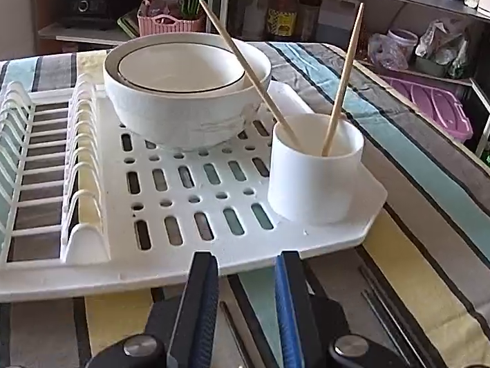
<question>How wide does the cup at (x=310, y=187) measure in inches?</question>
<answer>2.5</answer>
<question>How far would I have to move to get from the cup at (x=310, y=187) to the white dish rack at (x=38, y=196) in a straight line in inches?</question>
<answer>8.5</answer>
